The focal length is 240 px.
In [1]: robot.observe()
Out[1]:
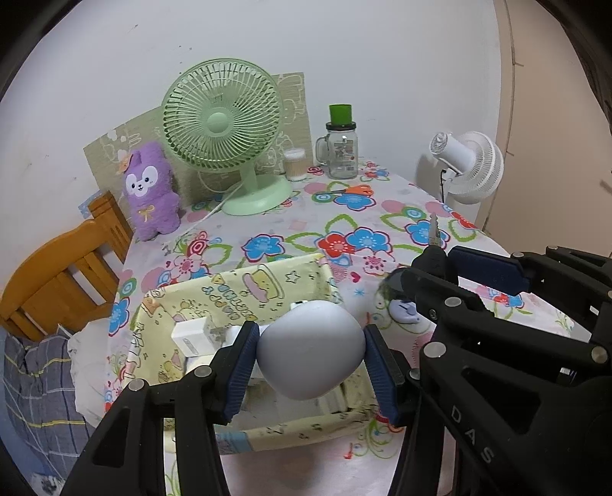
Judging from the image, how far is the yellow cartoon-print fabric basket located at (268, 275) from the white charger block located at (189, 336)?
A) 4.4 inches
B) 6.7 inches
A
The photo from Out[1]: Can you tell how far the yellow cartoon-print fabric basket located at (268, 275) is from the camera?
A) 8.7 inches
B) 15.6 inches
A
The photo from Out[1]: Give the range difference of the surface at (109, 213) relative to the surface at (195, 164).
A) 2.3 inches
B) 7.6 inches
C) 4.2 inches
A
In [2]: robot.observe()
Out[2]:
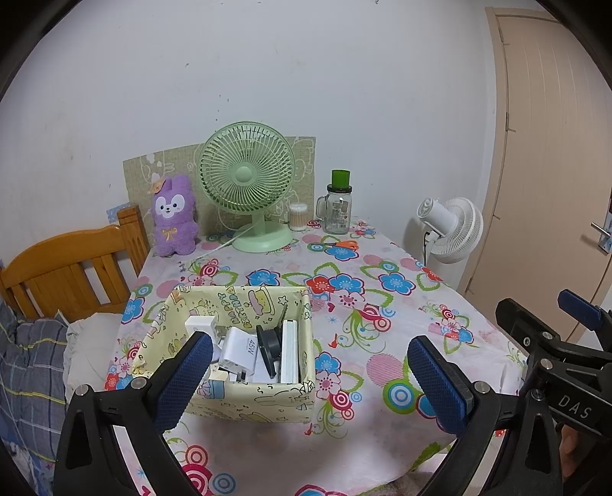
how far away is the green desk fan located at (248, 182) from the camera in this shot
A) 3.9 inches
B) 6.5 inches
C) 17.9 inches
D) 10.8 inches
C
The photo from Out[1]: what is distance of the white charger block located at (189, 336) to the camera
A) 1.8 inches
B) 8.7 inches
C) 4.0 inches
B
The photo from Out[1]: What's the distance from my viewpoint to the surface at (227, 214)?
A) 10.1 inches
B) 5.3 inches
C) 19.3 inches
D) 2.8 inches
C
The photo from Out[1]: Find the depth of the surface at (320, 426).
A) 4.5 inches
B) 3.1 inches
A
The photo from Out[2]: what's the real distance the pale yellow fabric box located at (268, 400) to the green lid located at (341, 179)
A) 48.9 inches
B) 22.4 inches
B
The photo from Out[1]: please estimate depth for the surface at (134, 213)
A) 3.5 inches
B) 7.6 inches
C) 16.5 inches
C
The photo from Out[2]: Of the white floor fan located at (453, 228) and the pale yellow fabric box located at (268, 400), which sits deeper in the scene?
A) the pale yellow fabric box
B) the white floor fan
B
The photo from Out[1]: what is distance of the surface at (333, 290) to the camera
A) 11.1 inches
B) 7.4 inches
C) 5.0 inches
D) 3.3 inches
B
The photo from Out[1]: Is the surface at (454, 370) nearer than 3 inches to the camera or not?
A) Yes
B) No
A
